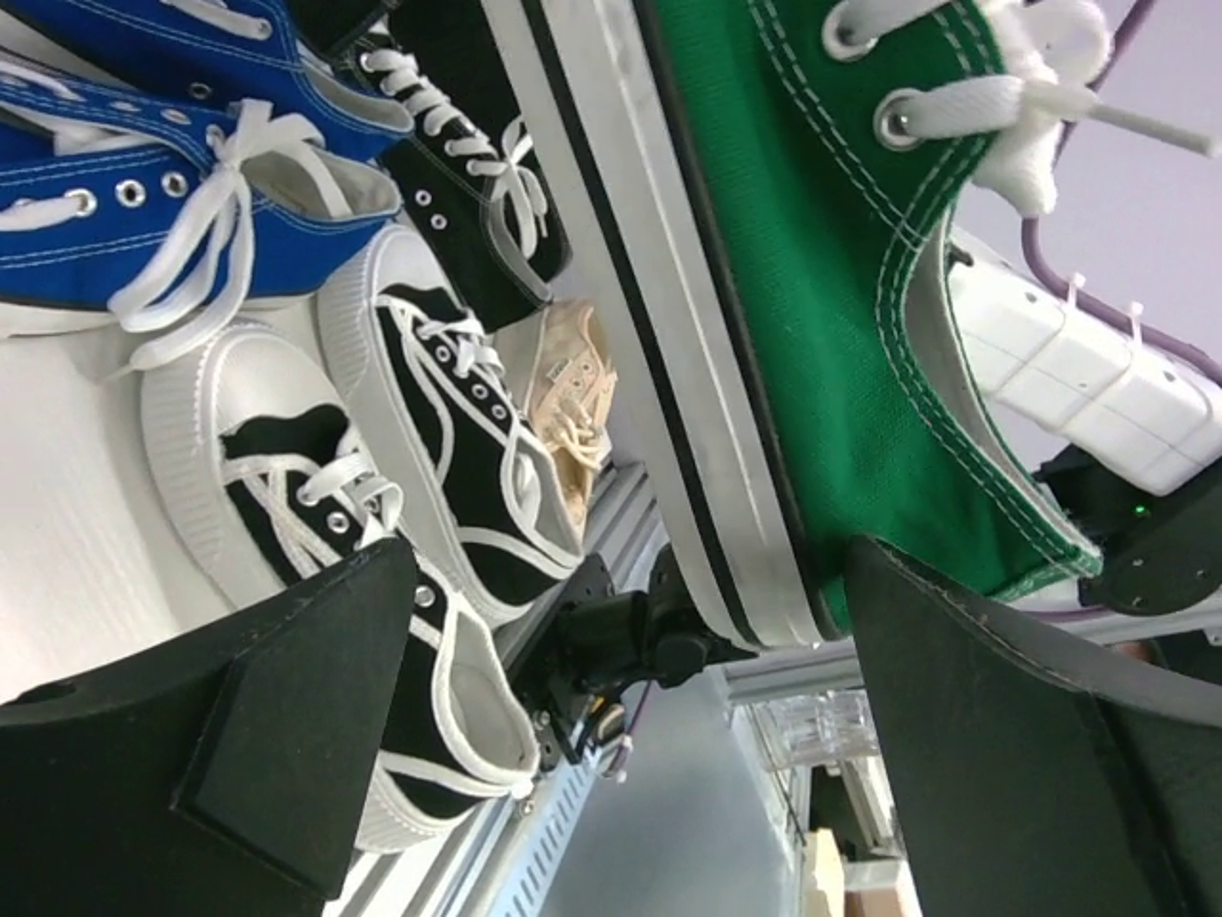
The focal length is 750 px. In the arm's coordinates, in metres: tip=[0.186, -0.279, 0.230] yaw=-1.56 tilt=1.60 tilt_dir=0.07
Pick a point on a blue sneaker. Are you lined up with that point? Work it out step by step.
Blue sneaker: pixel (142, 201)
Where the gripper would land if it went straight down: (625, 555)
Gap right in the image ≈ -0.076 m
Gap up in the image ≈ 0.157 m
Image right, in the arm's axes = (cos(yaw), sin(yaw)) = (cos(-1.56), sin(-1.56)) = (0.011, -1.000)
Image up, in the arm's axes = (-sin(yaw), cos(yaw)) = (1.000, 0.011)
Move = gap right × image right + gap up × image up = -0.076 × (0.011, -1.000) + 0.157 × (1.000, 0.011) = (0.156, 0.078) m
New position = tip + move = (0.186, -0.279) + (0.156, 0.078) = (0.342, -0.201) m
Length of the move = √(0.156² + 0.078²) = 0.174 m
Lined up (within 0.02 m)? 0.174 ≥ 0.02, so no
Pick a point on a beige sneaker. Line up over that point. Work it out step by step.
Beige sneaker: pixel (554, 352)
Where the gripper would land if it went straight down: (625, 555)
Gap right in the image ≈ 0.174 m (as if seen from straight overhead; perspective puts the point's pixel left of the landing spot)
Gap up in the image ≈ 0.355 m
Image right, in the arm's axes = (cos(yaw), sin(yaw)) = (cos(-1.56), sin(-1.56)) = (0.011, -1.000)
Image up, in the arm's axes = (-sin(yaw), cos(yaw)) = (1.000, 0.011)
Move = gap right × image right + gap up × image up = 0.174 × (0.011, -1.000) + 0.355 × (1.000, 0.011) = (0.357, -0.170) m
New position = tip + move = (0.186, -0.279) + (0.357, -0.170) = (0.543, -0.449) m
Length of the move = √(0.357² + (-0.170)²) = 0.395 m
Lined up to begin with (within 0.02 m)? 0.395 ≥ 0.02, so no
